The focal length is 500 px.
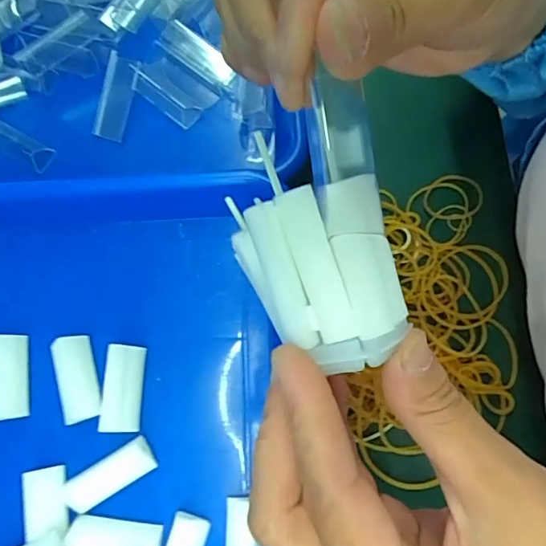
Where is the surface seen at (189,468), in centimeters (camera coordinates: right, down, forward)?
(-4.5, 10.4, 26.4)

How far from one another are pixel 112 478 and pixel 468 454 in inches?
7.59

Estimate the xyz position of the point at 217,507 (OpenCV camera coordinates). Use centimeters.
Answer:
(-2.9, 12.1, 25.8)

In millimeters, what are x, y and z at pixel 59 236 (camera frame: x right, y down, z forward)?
(-125, -21, 291)

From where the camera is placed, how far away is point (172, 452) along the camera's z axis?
26.7 centimetres

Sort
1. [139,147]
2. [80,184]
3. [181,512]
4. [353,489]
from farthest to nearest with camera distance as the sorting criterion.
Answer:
[139,147] → [80,184] → [181,512] → [353,489]

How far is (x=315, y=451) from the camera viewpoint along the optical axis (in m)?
0.131

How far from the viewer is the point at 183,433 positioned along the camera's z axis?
27.0 cm

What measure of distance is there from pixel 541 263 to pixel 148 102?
0.840ft

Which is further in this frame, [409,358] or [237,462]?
[237,462]

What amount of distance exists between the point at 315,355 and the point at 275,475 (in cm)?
3.7

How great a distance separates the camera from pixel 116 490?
260mm

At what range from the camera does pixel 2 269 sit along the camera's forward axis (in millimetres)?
291

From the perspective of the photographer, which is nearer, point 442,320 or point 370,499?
point 370,499

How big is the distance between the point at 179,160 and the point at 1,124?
124 millimetres

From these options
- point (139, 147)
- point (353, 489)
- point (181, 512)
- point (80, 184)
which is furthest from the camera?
point (139, 147)

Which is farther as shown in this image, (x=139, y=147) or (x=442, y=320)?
(x=139, y=147)

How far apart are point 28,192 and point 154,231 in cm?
7.7

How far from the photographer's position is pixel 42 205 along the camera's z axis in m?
0.289

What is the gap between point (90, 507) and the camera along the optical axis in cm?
25.9

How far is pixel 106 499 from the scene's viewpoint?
261mm

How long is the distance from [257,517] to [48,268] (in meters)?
0.207

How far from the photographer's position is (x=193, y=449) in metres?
0.267
